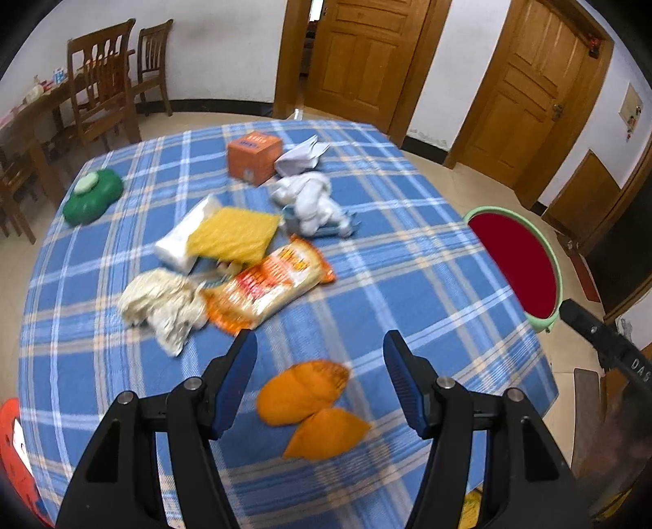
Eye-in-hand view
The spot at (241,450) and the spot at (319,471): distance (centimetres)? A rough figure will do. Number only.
5
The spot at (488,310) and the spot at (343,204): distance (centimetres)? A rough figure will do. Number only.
19
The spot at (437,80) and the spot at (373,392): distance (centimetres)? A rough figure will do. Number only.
177
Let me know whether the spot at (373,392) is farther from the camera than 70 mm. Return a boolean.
true
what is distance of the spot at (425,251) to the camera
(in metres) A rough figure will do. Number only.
0.25
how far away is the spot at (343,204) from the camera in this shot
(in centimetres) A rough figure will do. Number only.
27
